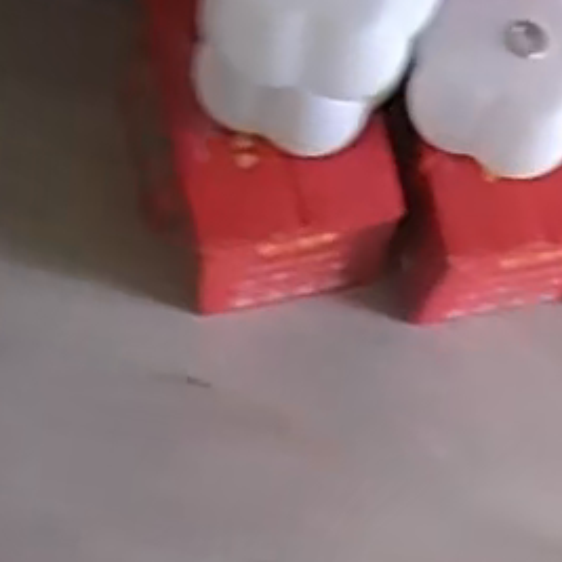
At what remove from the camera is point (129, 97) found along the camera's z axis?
50.36 inches

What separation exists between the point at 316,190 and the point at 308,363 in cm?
20.8

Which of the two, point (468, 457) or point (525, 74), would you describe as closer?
point (525, 74)

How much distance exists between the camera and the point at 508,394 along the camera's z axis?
4.098ft

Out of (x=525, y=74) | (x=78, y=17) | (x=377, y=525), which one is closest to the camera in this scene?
(x=525, y=74)

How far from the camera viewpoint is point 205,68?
1.040m

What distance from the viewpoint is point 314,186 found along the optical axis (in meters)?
1.090

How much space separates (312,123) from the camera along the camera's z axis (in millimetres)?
1027

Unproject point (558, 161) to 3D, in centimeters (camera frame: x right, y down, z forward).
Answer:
(21.9, -9.4, 102.2)

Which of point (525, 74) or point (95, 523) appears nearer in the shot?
point (525, 74)

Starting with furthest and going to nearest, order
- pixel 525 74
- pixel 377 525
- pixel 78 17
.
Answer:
pixel 78 17 > pixel 377 525 > pixel 525 74

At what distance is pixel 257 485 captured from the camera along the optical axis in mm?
1205

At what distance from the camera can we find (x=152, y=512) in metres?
1.221

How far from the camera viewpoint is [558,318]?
4.134ft

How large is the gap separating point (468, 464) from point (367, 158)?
340mm

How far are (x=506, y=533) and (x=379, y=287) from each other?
269 millimetres

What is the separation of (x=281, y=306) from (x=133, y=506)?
0.236m

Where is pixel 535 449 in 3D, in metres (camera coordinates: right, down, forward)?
(0.249, 0.164, 1.243)

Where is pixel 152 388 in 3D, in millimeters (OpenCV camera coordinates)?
(-121, 102, 1227)

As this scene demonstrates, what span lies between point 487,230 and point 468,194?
0.033 m

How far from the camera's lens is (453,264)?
3.510 feet

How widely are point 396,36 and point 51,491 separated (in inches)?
22.52

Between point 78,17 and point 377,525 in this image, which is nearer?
point 377,525
